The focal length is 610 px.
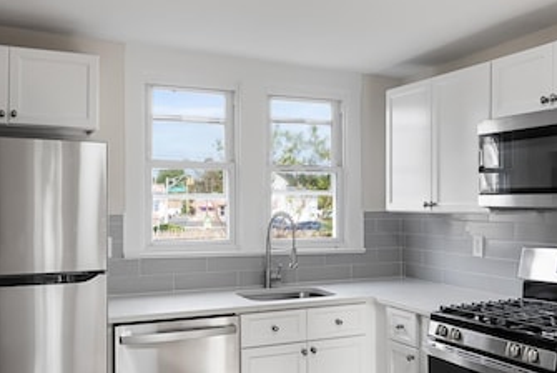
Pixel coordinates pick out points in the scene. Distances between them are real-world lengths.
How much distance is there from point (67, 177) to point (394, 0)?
1.65 meters

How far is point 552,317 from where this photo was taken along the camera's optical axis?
266 centimetres

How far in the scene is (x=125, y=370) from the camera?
9.62 ft

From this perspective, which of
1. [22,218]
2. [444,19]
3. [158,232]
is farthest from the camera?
[158,232]

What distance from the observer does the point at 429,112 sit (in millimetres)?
3546

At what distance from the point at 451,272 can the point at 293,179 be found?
120 centimetres

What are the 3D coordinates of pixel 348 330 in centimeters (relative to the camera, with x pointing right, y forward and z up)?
(40, 344, -82)

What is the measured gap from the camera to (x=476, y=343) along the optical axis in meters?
2.64

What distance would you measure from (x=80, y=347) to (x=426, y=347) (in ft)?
5.30

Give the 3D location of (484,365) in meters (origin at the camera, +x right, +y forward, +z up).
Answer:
(0.88, 2.58, -0.77)

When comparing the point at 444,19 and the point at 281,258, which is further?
the point at 281,258

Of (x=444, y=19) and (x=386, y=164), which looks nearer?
(x=444, y=19)

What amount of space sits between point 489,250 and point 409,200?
21.6 inches

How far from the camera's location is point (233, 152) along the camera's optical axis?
12.9 feet

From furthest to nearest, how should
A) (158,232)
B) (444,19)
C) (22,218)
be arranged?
(158,232) → (444,19) → (22,218)

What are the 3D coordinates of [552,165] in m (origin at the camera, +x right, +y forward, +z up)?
(1.21, 2.67, 0.09)

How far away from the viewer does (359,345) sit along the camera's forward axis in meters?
3.47

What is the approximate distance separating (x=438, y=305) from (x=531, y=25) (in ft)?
4.96

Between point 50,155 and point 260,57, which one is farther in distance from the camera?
point 260,57

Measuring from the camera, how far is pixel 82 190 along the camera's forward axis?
2685 millimetres

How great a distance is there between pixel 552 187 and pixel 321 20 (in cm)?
136

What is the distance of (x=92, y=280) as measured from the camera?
2688mm

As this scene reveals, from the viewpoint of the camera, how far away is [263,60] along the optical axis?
3927mm
